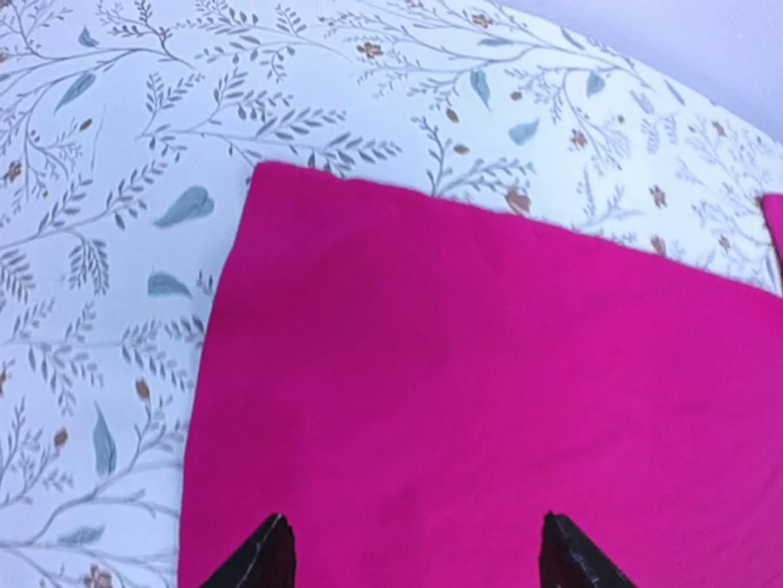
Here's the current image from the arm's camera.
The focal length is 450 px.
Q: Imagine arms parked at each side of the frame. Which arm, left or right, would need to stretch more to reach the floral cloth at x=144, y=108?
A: right
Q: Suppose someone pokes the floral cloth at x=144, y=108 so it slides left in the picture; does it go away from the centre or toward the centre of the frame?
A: away from the centre
